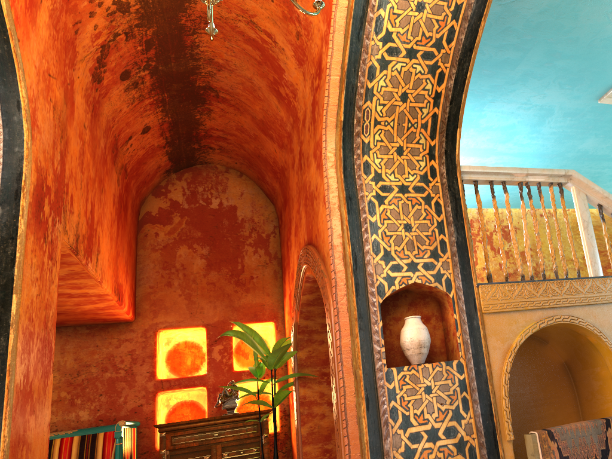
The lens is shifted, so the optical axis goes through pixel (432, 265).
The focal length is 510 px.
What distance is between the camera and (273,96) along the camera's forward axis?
6.09 m

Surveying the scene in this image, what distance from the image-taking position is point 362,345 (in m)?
3.86

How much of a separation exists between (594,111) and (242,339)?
5393 mm

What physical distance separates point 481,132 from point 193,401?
5919mm

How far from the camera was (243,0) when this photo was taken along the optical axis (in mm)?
5044

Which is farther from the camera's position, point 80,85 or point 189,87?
point 189,87

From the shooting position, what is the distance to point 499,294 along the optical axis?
4.40 m

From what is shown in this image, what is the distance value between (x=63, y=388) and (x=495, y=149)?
6.68m

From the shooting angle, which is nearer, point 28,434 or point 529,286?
point 28,434

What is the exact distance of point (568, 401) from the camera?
17.2 ft

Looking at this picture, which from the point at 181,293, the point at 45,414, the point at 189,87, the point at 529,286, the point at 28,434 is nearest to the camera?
the point at 28,434

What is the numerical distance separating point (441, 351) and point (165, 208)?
18.6 ft

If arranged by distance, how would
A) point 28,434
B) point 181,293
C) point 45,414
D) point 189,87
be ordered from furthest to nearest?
point 181,293, point 189,87, point 45,414, point 28,434

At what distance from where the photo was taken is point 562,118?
6812 mm

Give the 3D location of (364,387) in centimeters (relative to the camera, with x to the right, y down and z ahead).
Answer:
(-46, 90, 378)

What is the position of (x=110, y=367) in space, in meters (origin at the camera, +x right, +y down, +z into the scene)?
(-4.36, 1.39, 7.00)

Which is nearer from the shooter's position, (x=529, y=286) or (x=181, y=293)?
(x=529, y=286)

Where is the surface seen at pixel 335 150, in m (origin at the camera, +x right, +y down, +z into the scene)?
(-0.79, -0.95, 4.21)

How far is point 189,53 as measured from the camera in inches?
227

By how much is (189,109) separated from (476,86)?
12.5 ft

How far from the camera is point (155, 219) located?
7742mm

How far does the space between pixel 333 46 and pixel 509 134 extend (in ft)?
12.0

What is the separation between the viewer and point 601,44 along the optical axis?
540 cm
